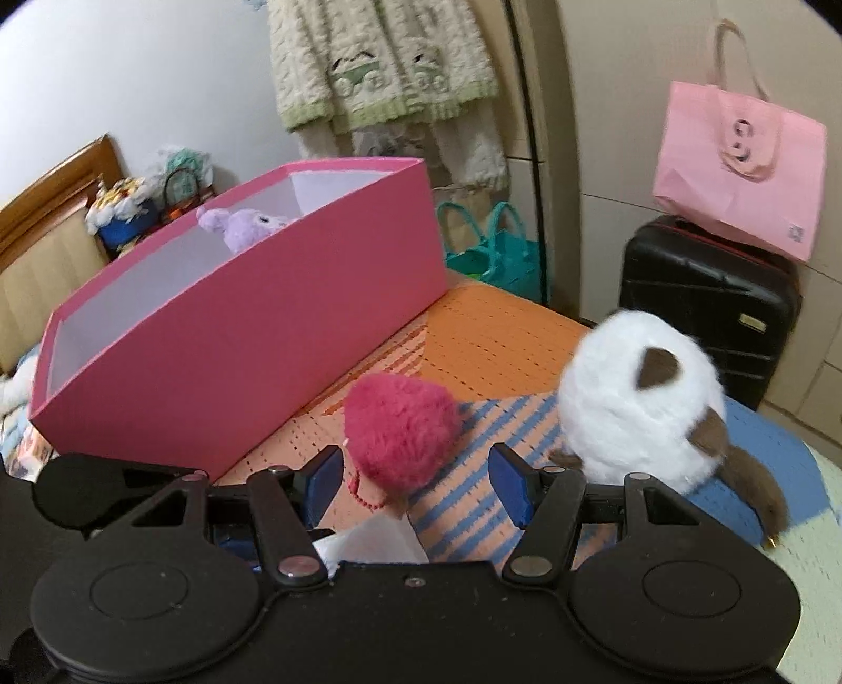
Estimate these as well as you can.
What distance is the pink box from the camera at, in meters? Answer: roughly 0.177 m
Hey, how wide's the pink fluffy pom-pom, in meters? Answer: roughly 0.055 m
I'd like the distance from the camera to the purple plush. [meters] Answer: roughly 0.260 m
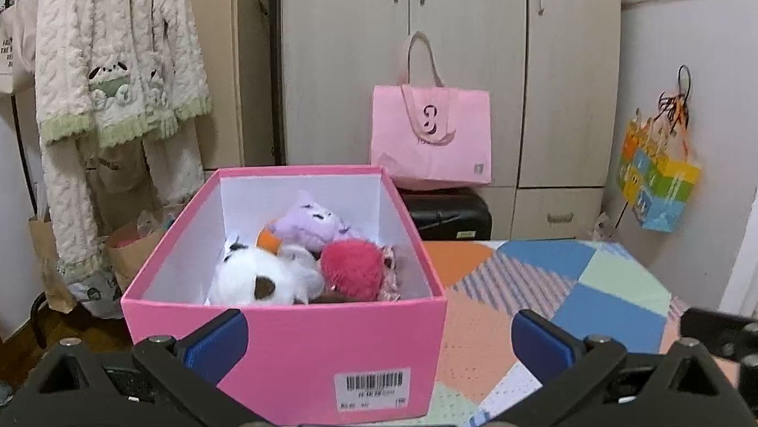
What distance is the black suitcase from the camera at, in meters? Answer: roughly 1.031 m
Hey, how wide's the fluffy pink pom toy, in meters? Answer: roughly 0.060 m
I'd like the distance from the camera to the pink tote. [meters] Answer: roughly 1.055 m
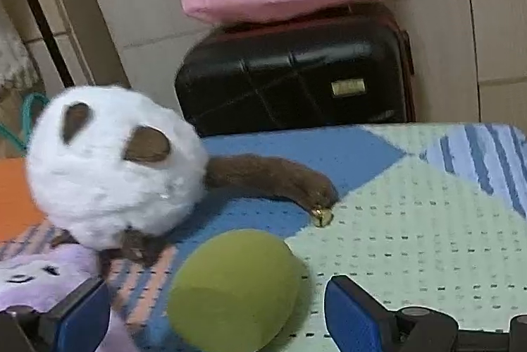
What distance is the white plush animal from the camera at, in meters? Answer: roughly 0.216 m
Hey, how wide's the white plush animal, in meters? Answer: roughly 0.082 m
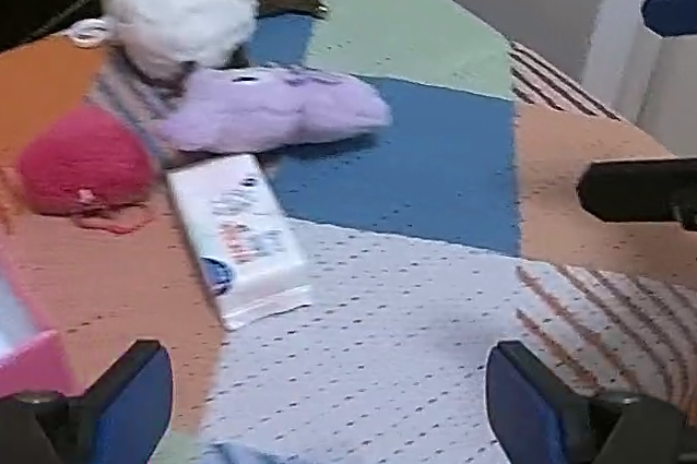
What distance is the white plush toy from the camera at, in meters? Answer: roughly 0.427 m
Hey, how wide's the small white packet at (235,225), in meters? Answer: roughly 0.044 m
